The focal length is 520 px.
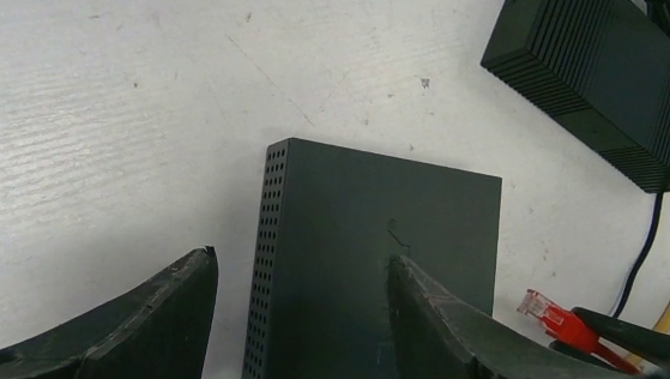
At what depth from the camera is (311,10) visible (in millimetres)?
217

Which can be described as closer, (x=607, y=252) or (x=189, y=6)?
(x=189, y=6)

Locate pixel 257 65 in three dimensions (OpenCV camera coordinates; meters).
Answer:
(-0.031, -0.049, 0.206)

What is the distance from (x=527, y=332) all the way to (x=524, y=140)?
0.10 m

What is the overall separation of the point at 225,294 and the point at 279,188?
4.7 centimetres

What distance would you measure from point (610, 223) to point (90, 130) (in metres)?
0.27

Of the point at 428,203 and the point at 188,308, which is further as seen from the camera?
the point at 428,203

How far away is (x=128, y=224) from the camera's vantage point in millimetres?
182

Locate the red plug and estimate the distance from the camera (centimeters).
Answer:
[557,320], 22.7 centimeters

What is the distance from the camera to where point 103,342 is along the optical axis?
8.0 centimetres

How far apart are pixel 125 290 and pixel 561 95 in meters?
0.21

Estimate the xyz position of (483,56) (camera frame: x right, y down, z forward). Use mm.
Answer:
(72, -64, 256)

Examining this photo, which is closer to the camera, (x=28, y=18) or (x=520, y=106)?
(x=28, y=18)

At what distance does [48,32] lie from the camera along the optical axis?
0.569 feet

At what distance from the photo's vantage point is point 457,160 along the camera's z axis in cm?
24.7

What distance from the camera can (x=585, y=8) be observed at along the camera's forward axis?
9.93 inches

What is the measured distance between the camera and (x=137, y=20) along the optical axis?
0.19 meters

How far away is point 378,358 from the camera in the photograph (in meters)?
0.19
